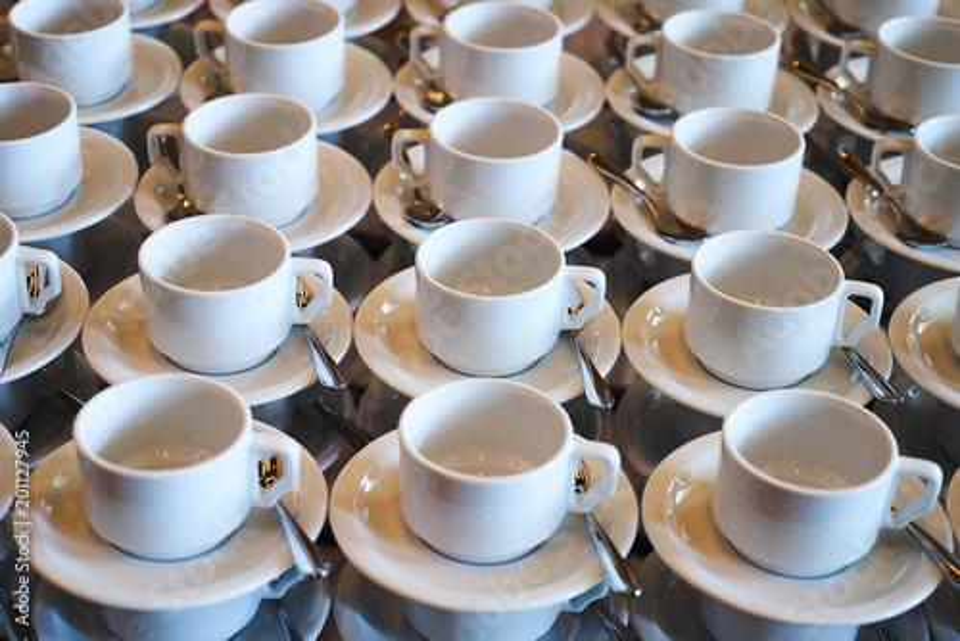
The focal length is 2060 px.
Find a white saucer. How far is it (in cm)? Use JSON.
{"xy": [763, 588], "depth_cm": 96.4}
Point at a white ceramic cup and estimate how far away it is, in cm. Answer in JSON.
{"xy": [175, 465], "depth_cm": 103.2}
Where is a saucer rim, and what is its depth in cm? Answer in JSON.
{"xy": [768, 609], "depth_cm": 95.2}
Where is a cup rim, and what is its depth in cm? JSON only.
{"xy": [148, 382], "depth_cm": 101.3}
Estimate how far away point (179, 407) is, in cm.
102.1
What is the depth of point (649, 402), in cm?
113.1
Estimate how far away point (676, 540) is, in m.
0.990
